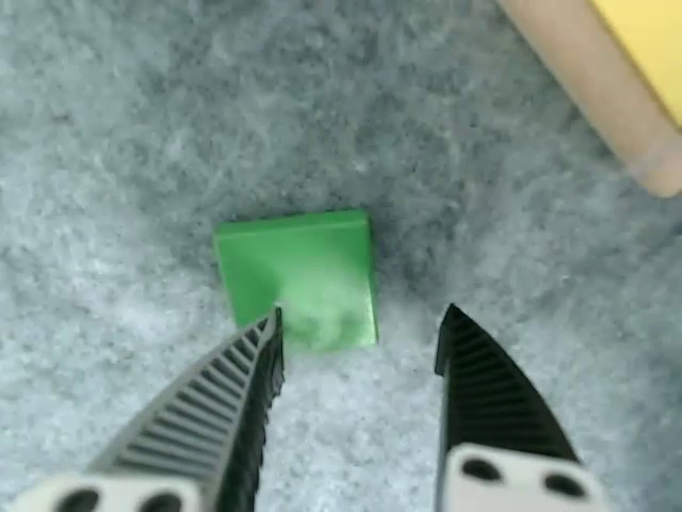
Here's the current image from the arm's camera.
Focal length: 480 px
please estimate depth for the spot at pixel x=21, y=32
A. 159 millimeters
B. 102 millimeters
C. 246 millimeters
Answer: B.
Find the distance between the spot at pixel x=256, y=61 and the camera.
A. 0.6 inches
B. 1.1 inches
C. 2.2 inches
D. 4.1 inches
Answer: D.
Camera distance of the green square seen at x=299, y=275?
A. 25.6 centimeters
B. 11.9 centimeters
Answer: B.
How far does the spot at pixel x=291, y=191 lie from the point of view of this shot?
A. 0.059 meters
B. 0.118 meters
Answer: B.
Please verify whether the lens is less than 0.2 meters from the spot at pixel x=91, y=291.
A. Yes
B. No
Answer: A.
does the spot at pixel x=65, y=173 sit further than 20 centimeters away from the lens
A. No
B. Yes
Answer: A.
